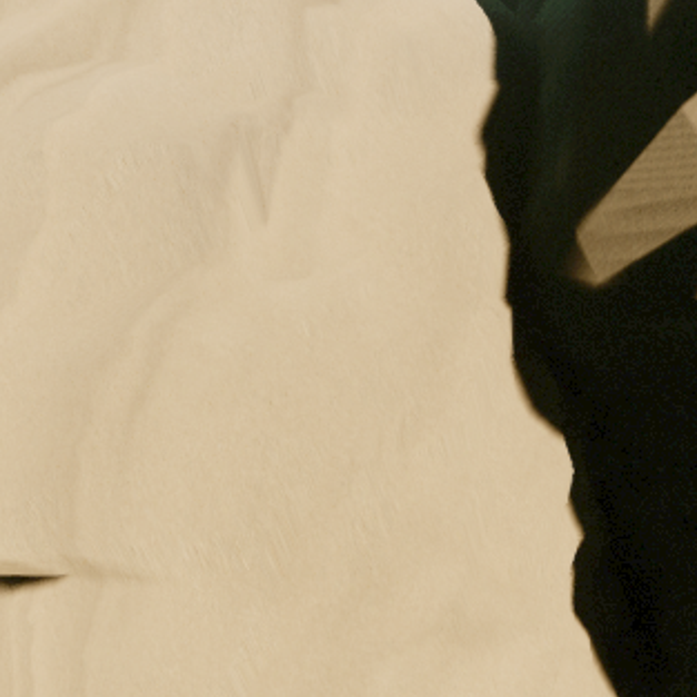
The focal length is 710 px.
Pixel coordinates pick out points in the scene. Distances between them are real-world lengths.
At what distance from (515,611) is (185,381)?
3.57m

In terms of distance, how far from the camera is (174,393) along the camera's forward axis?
551 centimetres

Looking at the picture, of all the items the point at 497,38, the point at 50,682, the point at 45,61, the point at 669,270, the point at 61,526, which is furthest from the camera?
the point at 497,38

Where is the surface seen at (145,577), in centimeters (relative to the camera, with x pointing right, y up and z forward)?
(-166, -187, 569)

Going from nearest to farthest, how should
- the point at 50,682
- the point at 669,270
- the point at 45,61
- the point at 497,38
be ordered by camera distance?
1. the point at 669,270
2. the point at 50,682
3. the point at 45,61
4. the point at 497,38

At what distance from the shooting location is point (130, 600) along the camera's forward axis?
5.75m

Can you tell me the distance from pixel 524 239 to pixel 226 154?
9.41ft

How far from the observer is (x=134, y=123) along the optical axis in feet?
19.8

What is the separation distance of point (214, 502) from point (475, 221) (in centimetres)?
339

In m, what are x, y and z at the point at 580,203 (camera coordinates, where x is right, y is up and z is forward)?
(1.83, 1.14, 5.78)

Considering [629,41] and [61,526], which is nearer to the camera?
[629,41]

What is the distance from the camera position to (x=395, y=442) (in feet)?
19.5

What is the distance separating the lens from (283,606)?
5.69 meters

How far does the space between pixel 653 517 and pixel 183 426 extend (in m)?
5.79

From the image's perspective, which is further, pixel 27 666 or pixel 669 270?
pixel 27 666

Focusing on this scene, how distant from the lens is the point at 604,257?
5.54m

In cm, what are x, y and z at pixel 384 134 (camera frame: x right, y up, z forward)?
(33, 208, 701)

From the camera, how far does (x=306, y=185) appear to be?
6.60 meters

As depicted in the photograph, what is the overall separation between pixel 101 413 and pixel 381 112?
389 centimetres

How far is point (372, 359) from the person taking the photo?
19.4ft

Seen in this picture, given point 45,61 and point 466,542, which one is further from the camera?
point 45,61

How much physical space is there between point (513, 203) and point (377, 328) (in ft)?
7.52

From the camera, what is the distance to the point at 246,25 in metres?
6.74
